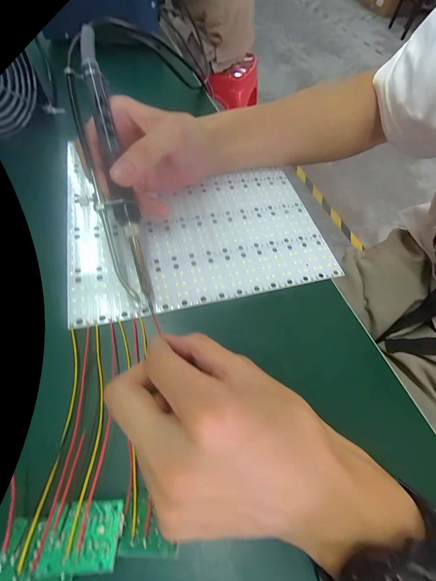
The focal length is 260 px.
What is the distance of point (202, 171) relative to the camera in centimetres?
27.4

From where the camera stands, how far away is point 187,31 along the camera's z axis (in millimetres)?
939

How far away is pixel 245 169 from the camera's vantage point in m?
0.295

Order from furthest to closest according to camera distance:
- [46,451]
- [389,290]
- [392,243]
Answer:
[392,243], [389,290], [46,451]

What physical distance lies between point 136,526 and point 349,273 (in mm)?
382

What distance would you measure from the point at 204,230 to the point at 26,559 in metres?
0.241

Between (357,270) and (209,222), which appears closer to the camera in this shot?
(209,222)

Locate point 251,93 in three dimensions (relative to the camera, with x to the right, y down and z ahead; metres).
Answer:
(0.150, -0.892, 1.157)

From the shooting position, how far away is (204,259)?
233mm

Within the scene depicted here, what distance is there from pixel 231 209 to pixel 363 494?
0.780 feet

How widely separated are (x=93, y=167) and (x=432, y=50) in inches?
12.72

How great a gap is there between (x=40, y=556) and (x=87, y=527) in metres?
0.022

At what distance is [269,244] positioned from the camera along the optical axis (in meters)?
0.249

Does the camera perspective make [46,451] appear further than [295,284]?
No

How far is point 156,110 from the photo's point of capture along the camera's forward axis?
21.1 cm

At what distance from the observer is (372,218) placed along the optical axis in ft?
4.379

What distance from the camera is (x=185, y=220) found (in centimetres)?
25.5

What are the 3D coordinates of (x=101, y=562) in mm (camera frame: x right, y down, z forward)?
(-56, 132, 123)

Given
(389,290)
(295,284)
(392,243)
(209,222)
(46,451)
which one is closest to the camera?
(46,451)

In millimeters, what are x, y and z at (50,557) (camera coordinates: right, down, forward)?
(-81, 129, 124)

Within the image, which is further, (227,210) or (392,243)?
(392,243)

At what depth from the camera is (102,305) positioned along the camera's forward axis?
20.2 cm

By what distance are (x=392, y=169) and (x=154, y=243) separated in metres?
1.453
